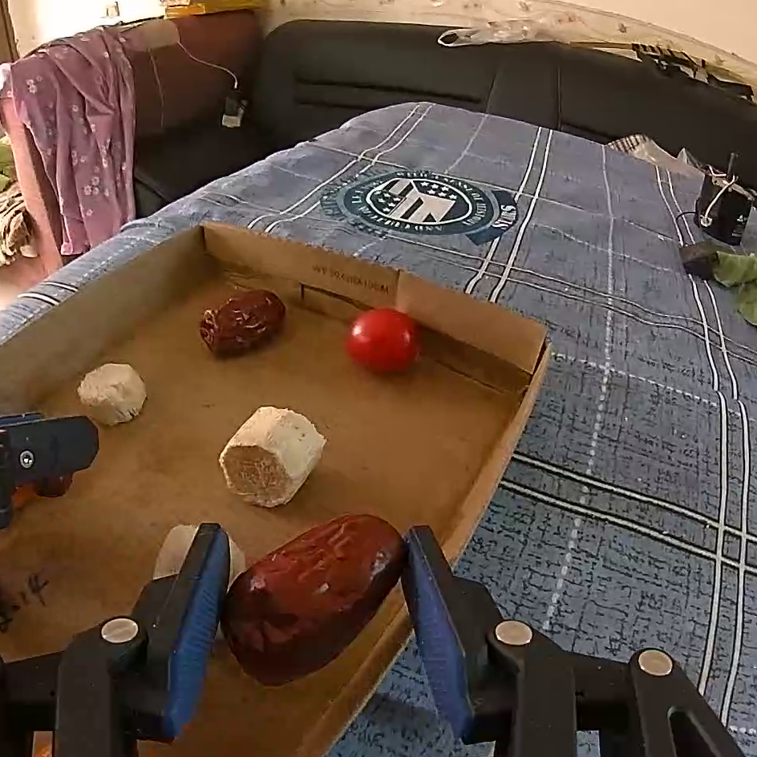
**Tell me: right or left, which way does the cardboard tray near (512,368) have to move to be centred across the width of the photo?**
left

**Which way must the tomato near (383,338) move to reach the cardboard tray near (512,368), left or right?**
right

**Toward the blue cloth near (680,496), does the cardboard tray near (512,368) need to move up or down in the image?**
down

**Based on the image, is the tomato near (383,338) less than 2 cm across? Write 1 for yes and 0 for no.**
0

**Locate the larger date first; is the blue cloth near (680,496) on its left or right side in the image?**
right

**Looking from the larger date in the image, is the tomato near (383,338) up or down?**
up

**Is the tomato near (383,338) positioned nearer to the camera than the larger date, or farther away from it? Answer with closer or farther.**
farther

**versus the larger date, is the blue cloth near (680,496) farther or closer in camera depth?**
farther

